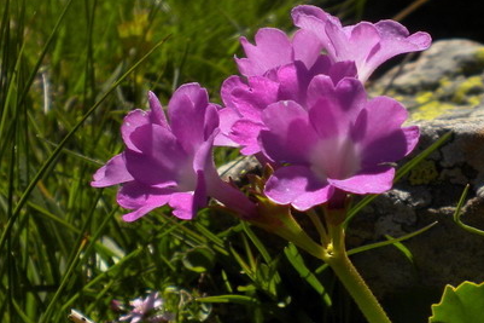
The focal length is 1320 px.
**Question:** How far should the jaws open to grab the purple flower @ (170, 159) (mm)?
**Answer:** 25 millimetres

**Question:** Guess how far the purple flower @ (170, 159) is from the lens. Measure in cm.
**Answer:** 21 centimetres

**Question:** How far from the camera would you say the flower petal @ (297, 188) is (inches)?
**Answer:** 8 inches

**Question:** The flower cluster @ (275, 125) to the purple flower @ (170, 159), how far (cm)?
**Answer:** 2 centimetres

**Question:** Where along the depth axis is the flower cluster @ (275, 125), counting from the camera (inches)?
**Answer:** 8 inches

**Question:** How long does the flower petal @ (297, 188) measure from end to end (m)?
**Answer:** 0.01 metres

